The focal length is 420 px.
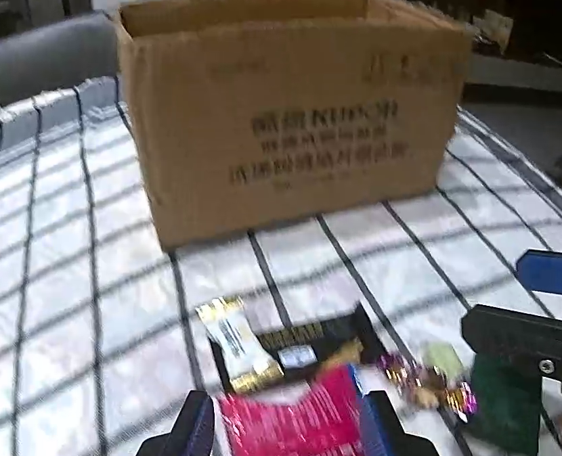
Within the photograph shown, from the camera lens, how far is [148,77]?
0.653ft

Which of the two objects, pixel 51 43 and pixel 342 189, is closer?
pixel 342 189

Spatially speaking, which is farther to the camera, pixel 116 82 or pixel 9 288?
pixel 116 82

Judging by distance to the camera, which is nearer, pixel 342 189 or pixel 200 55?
pixel 200 55

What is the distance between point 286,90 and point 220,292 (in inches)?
5.09

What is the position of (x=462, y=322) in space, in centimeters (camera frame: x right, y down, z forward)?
(6.5, 3.2, 13.6)

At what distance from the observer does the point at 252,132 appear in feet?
0.802

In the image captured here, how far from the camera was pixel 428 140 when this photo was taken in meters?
0.299

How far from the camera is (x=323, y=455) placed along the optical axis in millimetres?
159

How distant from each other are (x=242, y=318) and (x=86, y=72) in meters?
0.573

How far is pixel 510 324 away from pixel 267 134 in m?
0.177

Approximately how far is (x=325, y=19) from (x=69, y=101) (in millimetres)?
384

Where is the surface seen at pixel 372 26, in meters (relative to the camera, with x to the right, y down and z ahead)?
(0.052, -0.121, 0.222)

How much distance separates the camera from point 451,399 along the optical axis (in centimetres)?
19.1

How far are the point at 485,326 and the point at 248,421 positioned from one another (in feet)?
0.361

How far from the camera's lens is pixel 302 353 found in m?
0.214

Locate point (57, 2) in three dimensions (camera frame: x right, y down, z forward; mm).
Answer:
(-728, -786, 1099)

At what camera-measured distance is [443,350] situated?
21.7 centimetres

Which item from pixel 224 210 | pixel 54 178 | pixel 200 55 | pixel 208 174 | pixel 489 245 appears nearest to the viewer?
pixel 200 55

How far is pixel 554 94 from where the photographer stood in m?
2.638

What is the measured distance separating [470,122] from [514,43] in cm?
256.6

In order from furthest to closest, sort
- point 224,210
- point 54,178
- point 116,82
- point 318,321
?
point 116,82 > point 54,178 > point 224,210 > point 318,321

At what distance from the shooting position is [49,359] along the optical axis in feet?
0.707
